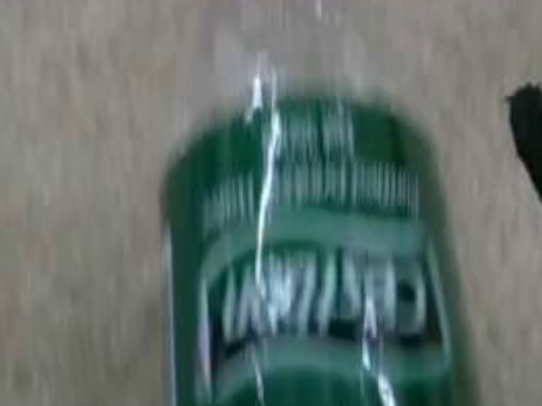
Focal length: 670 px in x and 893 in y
The depth of point (11, 287) is 0.175 m.
Of point (486, 306) and point (423, 21), the camera is farther from point (423, 21).
Point (65, 128) lies at roughly 0.196 m from the camera.
From the lens, point (21, 17) is about 0.211 m away.
The distance from the camera to point (140, 377) is 0.169 m.
The vector from point (423, 21) to point (96, 209) has a length of 0.113 m.
